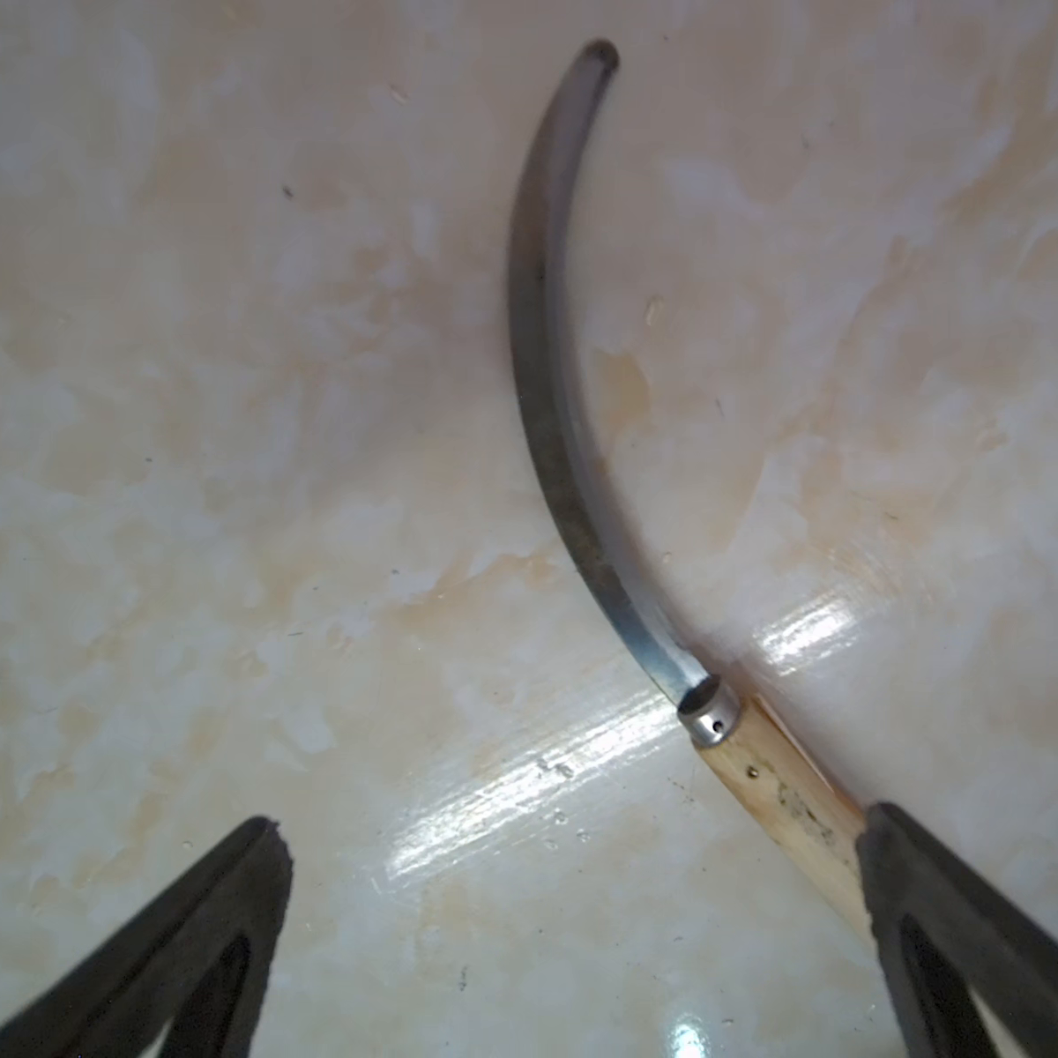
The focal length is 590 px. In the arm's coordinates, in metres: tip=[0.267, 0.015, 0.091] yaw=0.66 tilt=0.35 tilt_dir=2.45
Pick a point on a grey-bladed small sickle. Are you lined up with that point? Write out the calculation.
Grey-bladed small sickle: pixel (544, 350)
Going straight down, the gripper lands at: (599, 652)
Error right in the picture ≈ -0.016 m
Error up in the picture ≈ 0.082 m
Picture right, in the arm's axes = (cos(yaw), sin(yaw)) = (cos(0.66), sin(0.66)) = (0.790, 0.613)
Picture up, in the arm's axes = (-sin(yaw), cos(yaw)) = (-0.613, 0.790)
Move = error right * picture right + error up * picture up = -0.016 * (0.790, 0.613) + 0.082 * (-0.613, 0.790) = (-0.063, 0.055) m
Target = tip + move = (0.267, 0.015) + (-0.063, 0.055) = (0.204, 0.070) m
Length of the move = sqrt((-0.063)^2 + 0.055^2) = 0.084 m
Lined up (within 0.02 m)? 0.084 >= 0.02, so no
